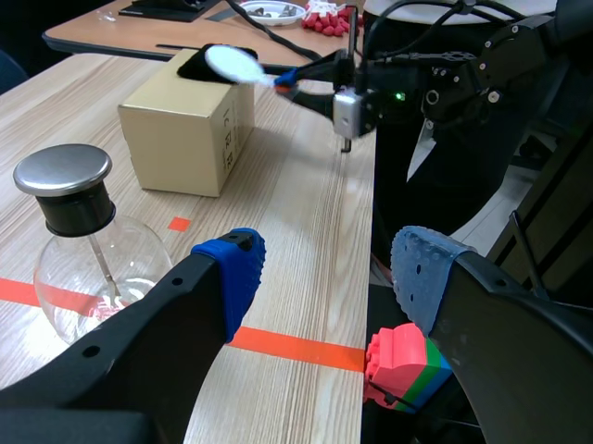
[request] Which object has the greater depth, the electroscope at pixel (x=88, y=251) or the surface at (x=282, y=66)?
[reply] surface at (x=282, y=66)
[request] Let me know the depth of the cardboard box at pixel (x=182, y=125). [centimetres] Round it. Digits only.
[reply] 37
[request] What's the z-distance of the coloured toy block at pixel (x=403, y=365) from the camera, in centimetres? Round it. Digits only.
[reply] 25
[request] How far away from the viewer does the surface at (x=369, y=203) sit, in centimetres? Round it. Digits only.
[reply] 44
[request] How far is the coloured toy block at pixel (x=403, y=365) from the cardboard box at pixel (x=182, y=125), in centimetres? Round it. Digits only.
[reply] 30
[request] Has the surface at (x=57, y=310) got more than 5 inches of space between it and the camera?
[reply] Yes.
